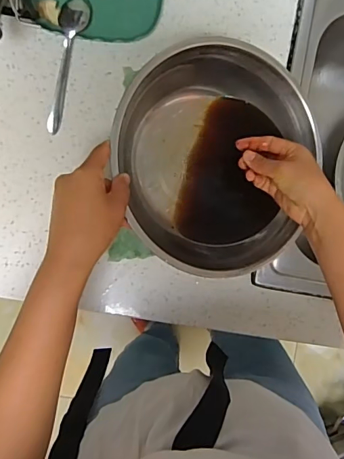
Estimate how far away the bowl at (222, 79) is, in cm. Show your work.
Endpoints: (216, 36), (216, 277)
True size ≈ 27.9 cm
Size in the image = 277 − 36 = 241 px
Focal length ≈ 440 px
Distance = focal length × true size / size in the image = 440 × 27.9 / 241 = 50.9 cm
